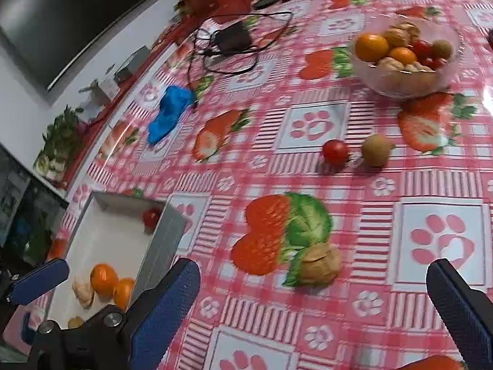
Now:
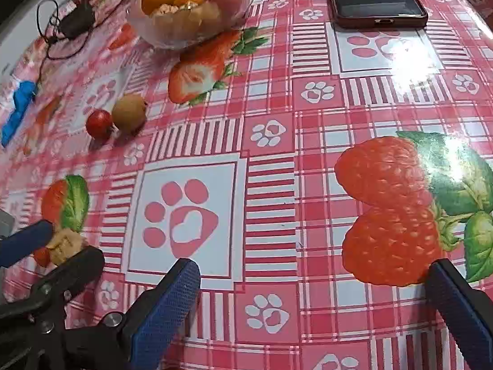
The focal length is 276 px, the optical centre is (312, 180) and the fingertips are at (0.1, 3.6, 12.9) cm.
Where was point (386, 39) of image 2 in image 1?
out of view
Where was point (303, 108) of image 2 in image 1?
out of view
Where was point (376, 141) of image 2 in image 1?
out of view
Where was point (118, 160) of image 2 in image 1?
[364, 189]
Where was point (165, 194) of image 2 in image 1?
[430, 223]
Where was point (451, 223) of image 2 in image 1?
out of view
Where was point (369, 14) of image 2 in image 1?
out of view
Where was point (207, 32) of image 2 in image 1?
[427, 91]
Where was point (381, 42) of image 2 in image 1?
out of view
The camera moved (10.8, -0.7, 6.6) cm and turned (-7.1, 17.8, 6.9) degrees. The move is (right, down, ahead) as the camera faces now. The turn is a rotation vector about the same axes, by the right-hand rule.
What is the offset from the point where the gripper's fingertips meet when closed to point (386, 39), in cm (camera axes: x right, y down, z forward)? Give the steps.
Match in image 1: out of view, so can't triangulate
Depth ≈ 17.8 cm
Right of the camera ≈ 5.4 cm
Down from the camera ≈ -10.3 cm
From the fingertips = (right, down, depth) - fingertips = (5.4, -10.3, 17.8) - (0.1, 3.6, 12.9) = (5.3, -13.9, 4.9) cm
Would the fingertips close on that exact spot? no
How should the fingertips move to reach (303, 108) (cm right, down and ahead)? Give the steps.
Match in image 1: out of view, so can't triangulate
Depth ≈ 15.7 cm
Right of the camera = (x - centre x) · depth / focal length = (303 - 312) · 15.7 / 276 = -0.5 cm
Down from the camera = (y - centre y) · depth / focal length = (108 - 180) · 15.7 / 276 = -4.1 cm
From the fingertips = (right, down, depth) - fingertips = (-0.5, -4.1, 15.7) - (0.1, 3.6, 12.9) = (-0.6, -7.7, 2.8) cm
Would the fingertips close on that exact spot? no
